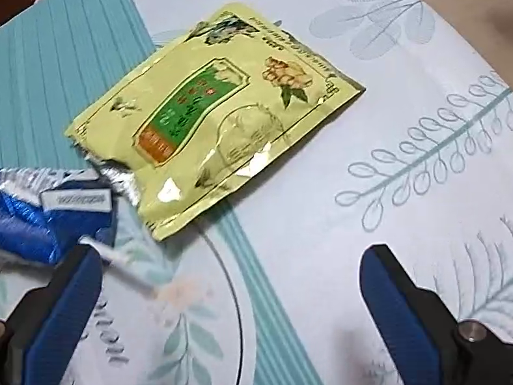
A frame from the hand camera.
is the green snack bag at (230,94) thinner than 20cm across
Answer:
Yes
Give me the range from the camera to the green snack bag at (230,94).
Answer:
21.9cm
